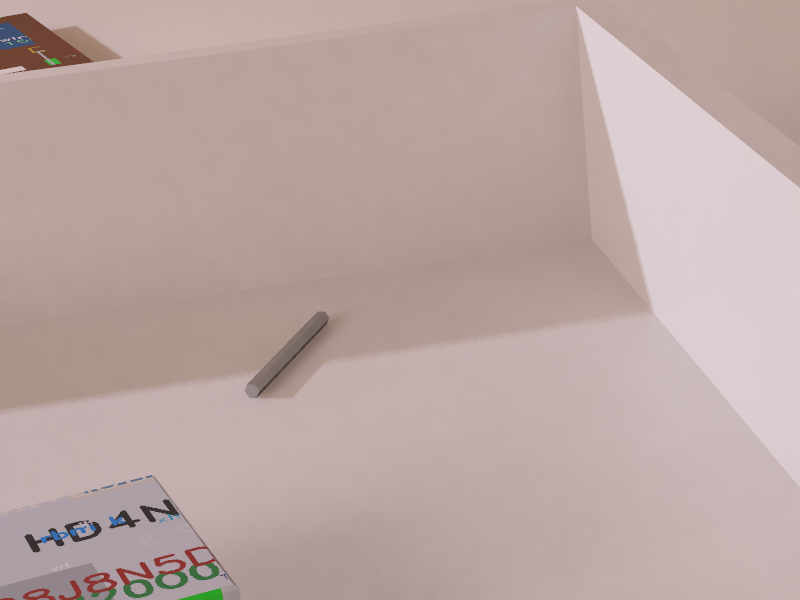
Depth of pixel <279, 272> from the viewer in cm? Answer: About 63 centimetres
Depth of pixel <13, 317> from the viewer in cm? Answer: About 62 centimetres
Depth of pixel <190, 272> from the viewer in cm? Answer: About 63 centimetres
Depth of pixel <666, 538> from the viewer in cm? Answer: About 46 centimetres
